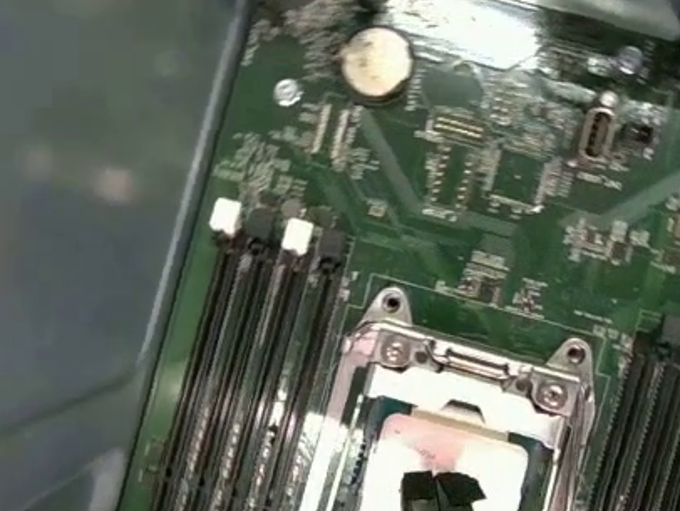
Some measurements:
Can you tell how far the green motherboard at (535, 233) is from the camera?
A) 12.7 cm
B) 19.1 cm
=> B
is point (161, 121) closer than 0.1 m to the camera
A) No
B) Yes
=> A
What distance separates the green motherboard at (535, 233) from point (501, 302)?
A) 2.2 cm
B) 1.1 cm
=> A
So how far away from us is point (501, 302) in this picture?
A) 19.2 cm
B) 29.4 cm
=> A
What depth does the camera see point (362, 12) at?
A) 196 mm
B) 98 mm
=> A
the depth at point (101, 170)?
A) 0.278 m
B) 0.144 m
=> B
